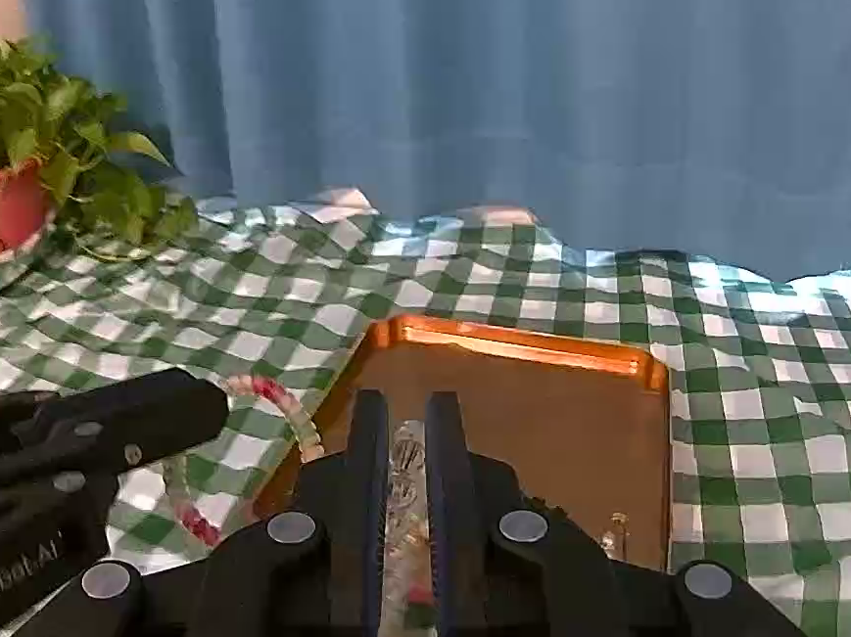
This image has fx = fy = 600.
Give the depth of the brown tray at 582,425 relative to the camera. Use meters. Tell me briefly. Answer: From where the picture was taken, the brown tray at 582,425 is about 0.417 meters away.
